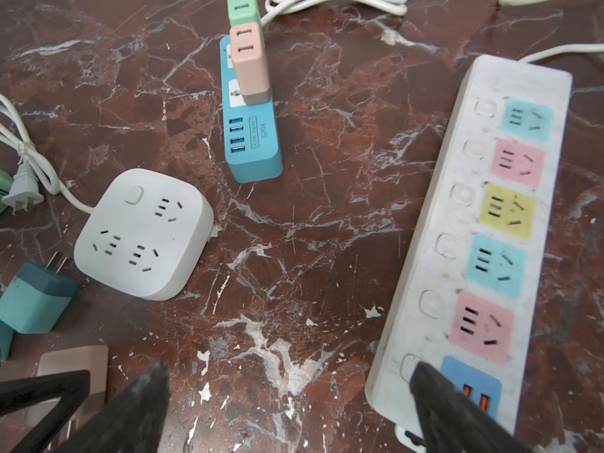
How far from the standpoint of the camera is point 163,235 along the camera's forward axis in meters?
0.21

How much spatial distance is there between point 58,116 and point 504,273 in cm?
48.0

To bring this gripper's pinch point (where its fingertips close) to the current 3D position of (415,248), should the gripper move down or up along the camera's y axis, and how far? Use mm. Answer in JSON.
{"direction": "up", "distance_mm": 35}

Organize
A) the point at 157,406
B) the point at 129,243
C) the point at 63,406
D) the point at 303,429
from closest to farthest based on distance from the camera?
the point at 157,406 < the point at 63,406 < the point at 303,429 < the point at 129,243

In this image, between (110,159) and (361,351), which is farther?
(110,159)

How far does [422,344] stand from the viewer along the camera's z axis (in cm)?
17.2

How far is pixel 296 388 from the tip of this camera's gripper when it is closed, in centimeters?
11.7

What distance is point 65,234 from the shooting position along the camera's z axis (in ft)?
0.80

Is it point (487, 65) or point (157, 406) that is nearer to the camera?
point (157, 406)

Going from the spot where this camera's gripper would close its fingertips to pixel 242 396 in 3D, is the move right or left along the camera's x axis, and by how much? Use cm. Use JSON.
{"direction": "left", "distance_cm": 3.9}

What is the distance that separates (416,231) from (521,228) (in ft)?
0.22

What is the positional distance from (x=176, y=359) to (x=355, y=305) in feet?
0.49

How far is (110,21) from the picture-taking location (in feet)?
1.15

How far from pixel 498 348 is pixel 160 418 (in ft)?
0.63

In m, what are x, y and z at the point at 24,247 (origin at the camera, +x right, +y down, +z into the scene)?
(-0.282, 0.020, 0.242)

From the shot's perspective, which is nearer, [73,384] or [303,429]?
[73,384]

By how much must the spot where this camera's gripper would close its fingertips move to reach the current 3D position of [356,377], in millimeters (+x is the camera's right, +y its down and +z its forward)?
(47, 55, 100)

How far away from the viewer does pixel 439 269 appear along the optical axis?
0.19 metres

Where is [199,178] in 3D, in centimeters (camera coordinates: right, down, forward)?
(-10.6, -4.6, 25.8)

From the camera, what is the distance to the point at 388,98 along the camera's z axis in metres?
0.28

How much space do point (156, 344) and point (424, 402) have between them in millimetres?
205

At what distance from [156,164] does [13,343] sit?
19.6 centimetres

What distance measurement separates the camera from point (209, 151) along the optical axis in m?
0.27

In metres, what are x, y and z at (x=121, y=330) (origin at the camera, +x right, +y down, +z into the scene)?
(-0.156, 0.084, 0.211)

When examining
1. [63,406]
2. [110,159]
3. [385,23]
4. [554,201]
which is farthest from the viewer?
[385,23]

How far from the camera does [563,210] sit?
23.0 cm

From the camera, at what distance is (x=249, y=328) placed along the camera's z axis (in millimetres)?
207
